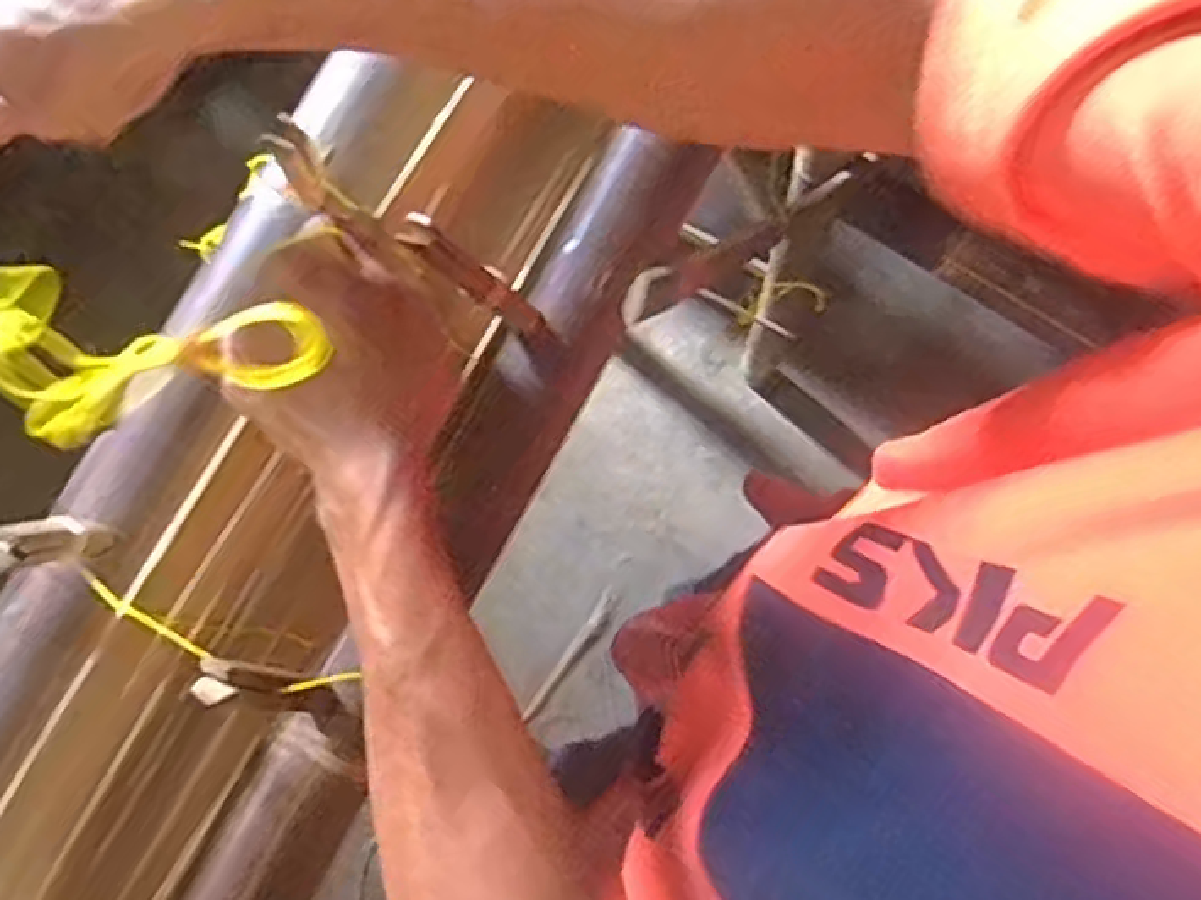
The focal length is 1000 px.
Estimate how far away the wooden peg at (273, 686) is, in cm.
36.3
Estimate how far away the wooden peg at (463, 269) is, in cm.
39.7
